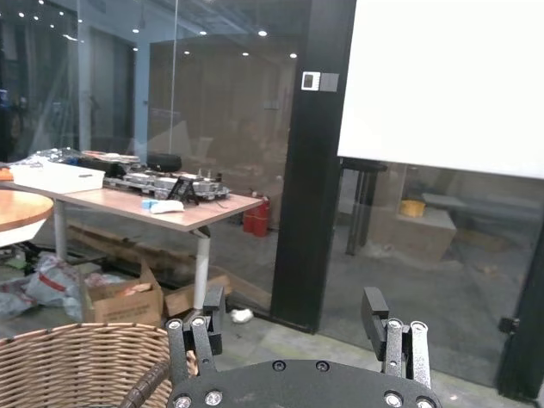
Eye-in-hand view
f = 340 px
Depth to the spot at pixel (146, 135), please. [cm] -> Approximately 222 cm.
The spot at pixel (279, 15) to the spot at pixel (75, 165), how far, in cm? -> approx 135 cm
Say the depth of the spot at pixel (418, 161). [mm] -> I'd estimate 1566 mm.
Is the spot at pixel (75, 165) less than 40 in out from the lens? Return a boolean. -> false
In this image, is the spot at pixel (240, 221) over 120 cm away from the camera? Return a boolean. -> true
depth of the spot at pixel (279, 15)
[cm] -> Roughly 172 cm from the viewpoint.
